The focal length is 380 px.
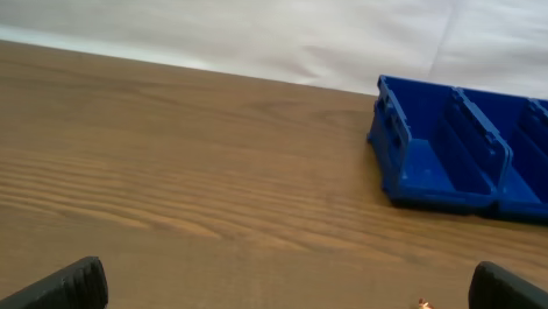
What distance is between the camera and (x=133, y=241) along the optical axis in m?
0.313

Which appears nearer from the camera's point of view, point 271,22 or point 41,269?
point 41,269

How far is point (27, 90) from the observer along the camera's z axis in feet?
1.626

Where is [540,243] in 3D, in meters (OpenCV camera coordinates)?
(0.263, 0.087, 0.367)

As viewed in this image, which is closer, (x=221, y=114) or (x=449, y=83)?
(x=221, y=114)

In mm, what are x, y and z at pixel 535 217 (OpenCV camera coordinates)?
(269, 64, 381)

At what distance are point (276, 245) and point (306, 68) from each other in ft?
1.134

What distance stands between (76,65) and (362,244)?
0.497 metres

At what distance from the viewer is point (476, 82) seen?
1.894ft

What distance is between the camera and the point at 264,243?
329 millimetres

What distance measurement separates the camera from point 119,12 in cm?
58.2

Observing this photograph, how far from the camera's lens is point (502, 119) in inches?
18.97

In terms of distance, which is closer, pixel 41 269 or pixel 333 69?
pixel 41 269

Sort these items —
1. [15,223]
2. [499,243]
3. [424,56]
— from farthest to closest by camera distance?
1. [424,56]
2. [499,243]
3. [15,223]

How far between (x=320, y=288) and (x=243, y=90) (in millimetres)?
356

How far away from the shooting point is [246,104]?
0.541 meters

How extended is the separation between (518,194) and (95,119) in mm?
508

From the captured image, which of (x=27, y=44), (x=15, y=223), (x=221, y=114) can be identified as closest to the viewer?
(x=15, y=223)

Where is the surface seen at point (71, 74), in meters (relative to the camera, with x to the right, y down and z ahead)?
(-0.295, -0.118, 0.551)

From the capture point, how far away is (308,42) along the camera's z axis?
1.874 feet

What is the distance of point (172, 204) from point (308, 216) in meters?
0.129

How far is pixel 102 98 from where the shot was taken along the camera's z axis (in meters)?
0.503

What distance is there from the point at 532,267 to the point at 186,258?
307 millimetres
